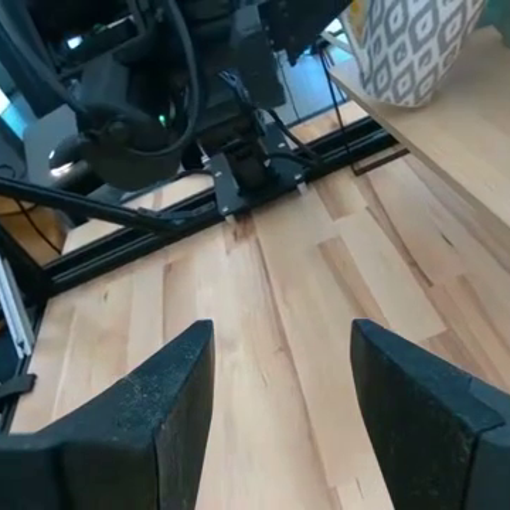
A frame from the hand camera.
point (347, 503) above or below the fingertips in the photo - Below.
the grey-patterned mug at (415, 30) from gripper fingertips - 0.314 meters.
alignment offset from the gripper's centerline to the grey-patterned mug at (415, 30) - Right: 0.115 meters; up: 0.095 meters.
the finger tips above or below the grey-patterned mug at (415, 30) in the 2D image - Below.
